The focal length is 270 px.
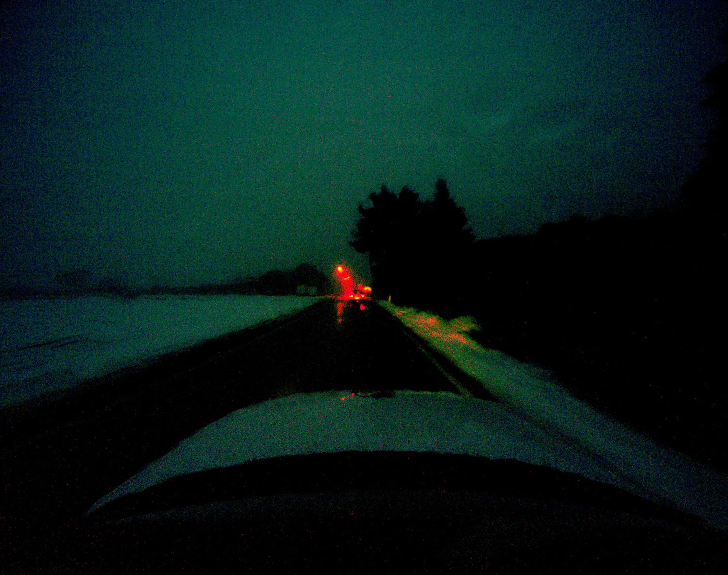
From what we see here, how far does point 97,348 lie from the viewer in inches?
299

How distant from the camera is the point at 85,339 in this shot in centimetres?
822

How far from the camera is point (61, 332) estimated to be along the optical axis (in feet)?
30.7

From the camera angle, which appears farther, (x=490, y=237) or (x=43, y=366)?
(x=490, y=237)

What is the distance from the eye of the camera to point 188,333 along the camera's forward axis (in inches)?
394

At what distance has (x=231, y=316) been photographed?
50.5ft

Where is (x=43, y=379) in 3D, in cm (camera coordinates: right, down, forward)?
(-550, 156, 460)

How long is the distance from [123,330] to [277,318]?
18.6 feet

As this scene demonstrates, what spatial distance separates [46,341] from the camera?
7.85 m

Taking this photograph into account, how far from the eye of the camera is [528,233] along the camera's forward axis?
29.1ft

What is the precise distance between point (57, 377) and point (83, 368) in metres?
0.47

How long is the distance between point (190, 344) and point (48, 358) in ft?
10.1

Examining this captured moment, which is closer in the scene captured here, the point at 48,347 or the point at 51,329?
the point at 48,347

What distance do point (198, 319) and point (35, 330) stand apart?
5134 mm

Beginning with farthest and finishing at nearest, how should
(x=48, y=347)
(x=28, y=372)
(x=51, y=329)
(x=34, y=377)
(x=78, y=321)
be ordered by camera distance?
1. (x=78, y=321)
2. (x=51, y=329)
3. (x=48, y=347)
4. (x=28, y=372)
5. (x=34, y=377)

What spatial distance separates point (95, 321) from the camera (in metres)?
12.4

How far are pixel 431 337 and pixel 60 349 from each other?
33.5 ft

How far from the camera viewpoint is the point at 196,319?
13180 millimetres

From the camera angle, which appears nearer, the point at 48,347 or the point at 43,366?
the point at 43,366

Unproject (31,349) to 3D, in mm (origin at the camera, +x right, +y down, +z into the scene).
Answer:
(-8826, 1642, 7119)

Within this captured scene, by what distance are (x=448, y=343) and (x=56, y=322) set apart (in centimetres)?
1692

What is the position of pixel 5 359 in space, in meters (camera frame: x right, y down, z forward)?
(-8.44, 1.69, 6.32)

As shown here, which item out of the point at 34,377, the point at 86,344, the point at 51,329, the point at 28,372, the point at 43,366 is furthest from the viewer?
the point at 51,329
